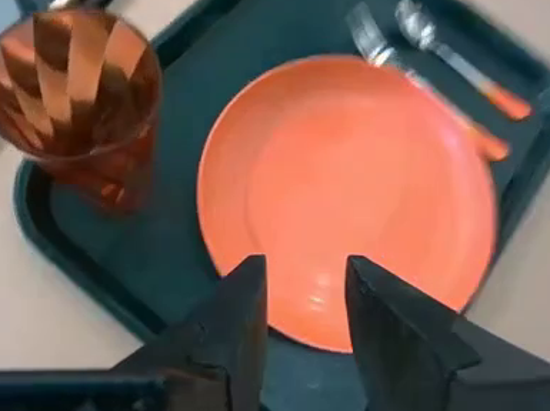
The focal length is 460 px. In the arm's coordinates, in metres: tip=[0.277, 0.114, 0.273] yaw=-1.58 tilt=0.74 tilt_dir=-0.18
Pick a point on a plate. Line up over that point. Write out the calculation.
Plate: at (342, 169)
Going straight down, the gripper lands at: (228, 345)
Offset right in the picture ~ 0.100 m
Offset up in the picture ~ 0.155 m
Picture right, in the arm's axes = (cos(yaw), sin(yaw)) = (cos(-1.58), sin(-1.58)) = (-0.009, -1.000)
Picture up, in the arm's axes = (-sin(yaw), cos(yaw)) = (1.000, -0.009)
Move = offset right * picture right + offset up * picture up = 0.100 * (-0.009, -1.000) + 0.155 * (1.000, -0.009) = (0.154, -0.101) m
Goal = tip + move = (0.277, 0.114) + (0.154, -0.101) = (0.431, 0.013) m
Length of the move = sqrt(0.154**2 + (-0.101)**2) = 0.184 m
Lined up to begin with (within 0.02 m)? 0.184 >= 0.02, so no
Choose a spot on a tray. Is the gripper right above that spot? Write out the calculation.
Tray: at (266, 20)
Going straight down, the gripper lands at: (228, 345)
Offset right in the picture ~ 0.029 m
Offset up in the picture ~ 0.316 m
Picture right, in the arm's axes = (cos(yaw), sin(yaw)) = (cos(-1.58), sin(-1.58)) = (-0.009, -1.000)
Picture up, in the arm's axes = (-sin(yaw), cos(yaw)) = (1.000, -0.009)
Move = offset right * picture right + offset up * picture up = 0.029 * (-0.009, -1.000) + 0.316 * (1.000, -0.009) = (0.316, -0.032) m
Goal = tip + move = (0.277, 0.114) + (0.316, -0.032) = (0.593, 0.082) m
Length of the move = sqrt(0.316**2 + (-0.032)**2) = 0.318 m
Lined up (within 0.02 m)? 0.318 >= 0.02, so no
